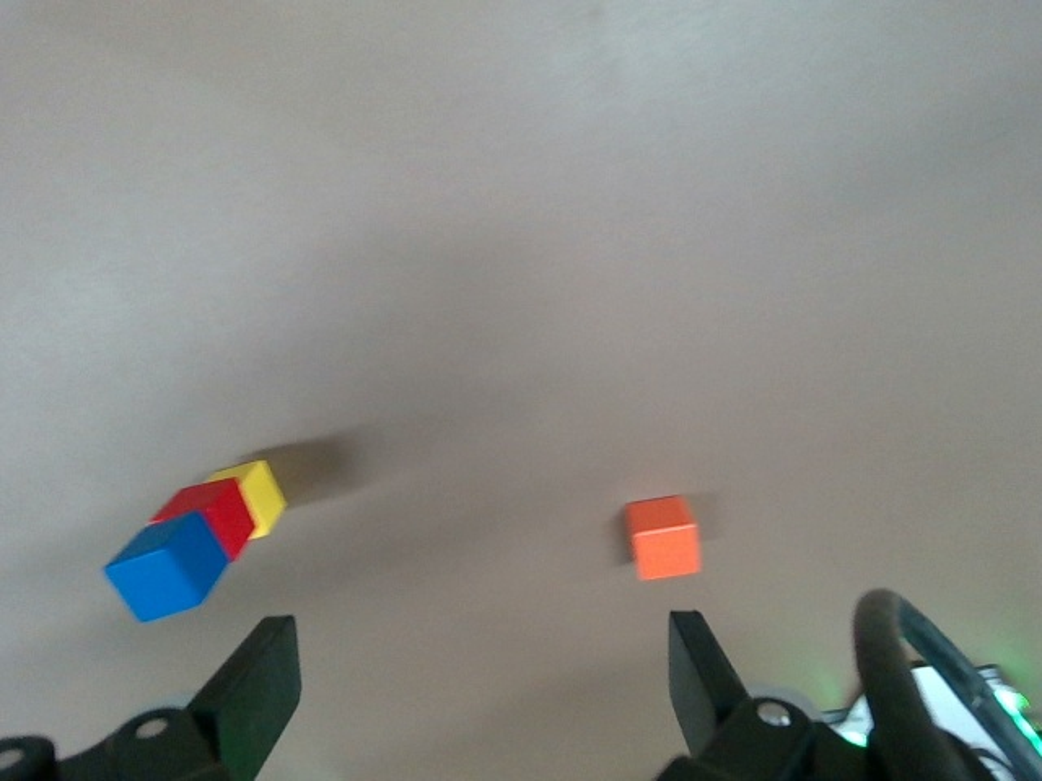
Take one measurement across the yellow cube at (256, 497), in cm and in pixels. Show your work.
Real size: about 5.8 cm
Endpoints: (234, 467), (275, 522)
Size in the image = sqrt((275 - 234)^2 + (522 - 467)^2) = 69 px
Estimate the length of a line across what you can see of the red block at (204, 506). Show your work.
Real size: about 6.3 cm
Endpoints: (177, 493), (253, 530)
Size in the image = sqrt((253 - 177)^2 + (530 - 493)^2) = 85 px
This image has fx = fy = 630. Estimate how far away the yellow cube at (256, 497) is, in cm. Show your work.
Distance from the camera = focal length * real size / size in the image = 630 * 5.8 / 69 = 53.0 cm
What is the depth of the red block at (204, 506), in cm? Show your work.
Distance from the camera = focal length * real size / size in the image = 630 * 6.3 / 85 = 46.7 cm
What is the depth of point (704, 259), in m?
0.494
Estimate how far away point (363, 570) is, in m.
0.594
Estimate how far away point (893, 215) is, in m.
0.482
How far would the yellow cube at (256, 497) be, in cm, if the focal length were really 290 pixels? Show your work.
Distance from the camera = focal length * real size / size in the image = 290 * 5.8 / 69 = 24.4 cm
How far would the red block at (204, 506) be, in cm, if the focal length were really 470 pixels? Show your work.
Distance from the camera = focal length * real size / size in the image = 470 * 6.3 / 85 = 34.8 cm
